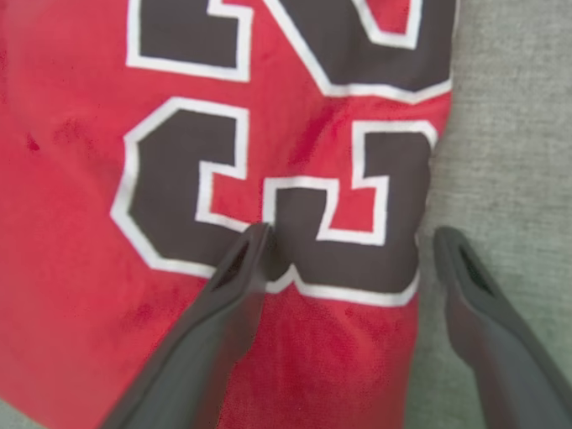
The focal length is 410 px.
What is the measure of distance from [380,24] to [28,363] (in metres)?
0.147

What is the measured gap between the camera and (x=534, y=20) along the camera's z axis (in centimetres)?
9.0

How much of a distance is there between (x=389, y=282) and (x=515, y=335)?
29 mm

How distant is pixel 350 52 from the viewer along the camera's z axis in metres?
0.093

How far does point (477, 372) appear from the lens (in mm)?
72

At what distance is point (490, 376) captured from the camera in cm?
6.7

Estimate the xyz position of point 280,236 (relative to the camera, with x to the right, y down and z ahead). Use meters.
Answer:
(-0.001, 0.005, 0.107)

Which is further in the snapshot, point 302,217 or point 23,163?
point 23,163

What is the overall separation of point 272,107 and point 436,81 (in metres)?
0.040

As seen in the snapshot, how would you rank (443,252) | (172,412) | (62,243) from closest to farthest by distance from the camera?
(172,412) < (443,252) < (62,243)

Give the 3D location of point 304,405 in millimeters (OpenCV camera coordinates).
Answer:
(5, 47, 102)

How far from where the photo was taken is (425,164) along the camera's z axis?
3.67 inches

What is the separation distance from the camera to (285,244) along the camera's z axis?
106 millimetres

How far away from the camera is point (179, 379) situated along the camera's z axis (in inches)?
2.73

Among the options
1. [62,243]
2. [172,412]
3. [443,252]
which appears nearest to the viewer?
[172,412]

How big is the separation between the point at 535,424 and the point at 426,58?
0.078m

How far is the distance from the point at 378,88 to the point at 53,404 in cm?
14.2

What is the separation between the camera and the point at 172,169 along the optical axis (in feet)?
0.371

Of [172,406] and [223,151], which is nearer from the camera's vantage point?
[172,406]

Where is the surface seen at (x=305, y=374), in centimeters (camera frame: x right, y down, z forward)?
(0.5, 3.9, 10.2)

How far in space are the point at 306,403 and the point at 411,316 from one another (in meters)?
0.034

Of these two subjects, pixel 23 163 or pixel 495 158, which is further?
pixel 23 163

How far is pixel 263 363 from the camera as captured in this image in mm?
107
